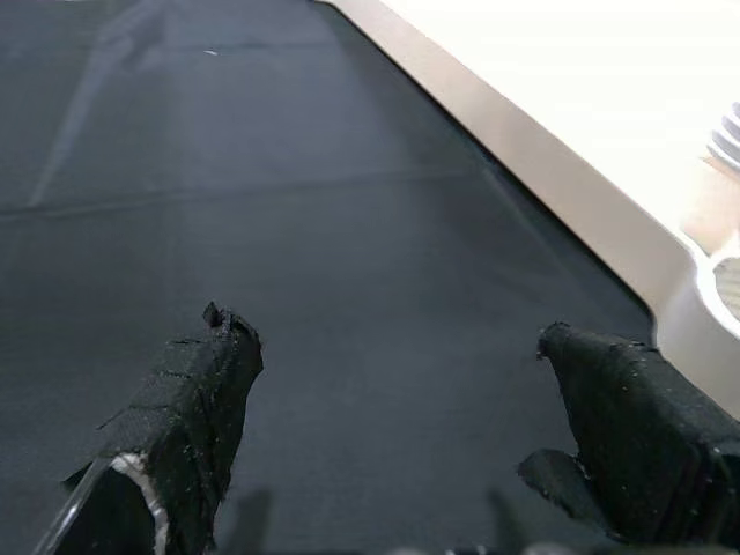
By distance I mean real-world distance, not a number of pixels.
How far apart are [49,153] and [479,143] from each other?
23.8 centimetres

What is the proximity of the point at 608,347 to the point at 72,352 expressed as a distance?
0.570ft

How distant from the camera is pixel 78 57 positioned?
0.329 m

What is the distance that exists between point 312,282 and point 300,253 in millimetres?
18

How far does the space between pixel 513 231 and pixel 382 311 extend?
3.21 inches

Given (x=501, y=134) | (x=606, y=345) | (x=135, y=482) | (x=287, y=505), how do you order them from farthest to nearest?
1. (x=501, y=134)
2. (x=287, y=505)
3. (x=606, y=345)
4. (x=135, y=482)

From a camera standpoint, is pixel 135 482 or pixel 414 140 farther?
pixel 414 140

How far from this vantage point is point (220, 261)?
0.666 feet

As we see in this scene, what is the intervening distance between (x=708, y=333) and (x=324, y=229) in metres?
0.155

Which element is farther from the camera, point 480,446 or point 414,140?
point 414,140

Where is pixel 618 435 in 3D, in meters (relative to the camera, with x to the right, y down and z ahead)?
(0.040, 0.026, 0.078)

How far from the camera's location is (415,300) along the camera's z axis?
19.4 centimetres

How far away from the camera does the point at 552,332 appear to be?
0.338 ft

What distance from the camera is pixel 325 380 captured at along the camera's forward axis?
0.543ft

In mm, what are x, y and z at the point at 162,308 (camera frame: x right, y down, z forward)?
(-83, 13, 184)

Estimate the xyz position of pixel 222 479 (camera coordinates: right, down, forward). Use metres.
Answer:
(-0.026, 0.035, 0.080)

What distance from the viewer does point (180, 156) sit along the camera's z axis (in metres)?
0.253

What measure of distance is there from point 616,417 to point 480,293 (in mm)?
121

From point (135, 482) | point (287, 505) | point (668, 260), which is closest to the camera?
point (135, 482)

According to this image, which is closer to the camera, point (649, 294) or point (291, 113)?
point (649, 294)

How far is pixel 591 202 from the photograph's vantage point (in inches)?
8.77

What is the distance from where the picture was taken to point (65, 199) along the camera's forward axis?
0.736 feet

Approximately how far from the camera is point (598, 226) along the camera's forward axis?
8.73 inches
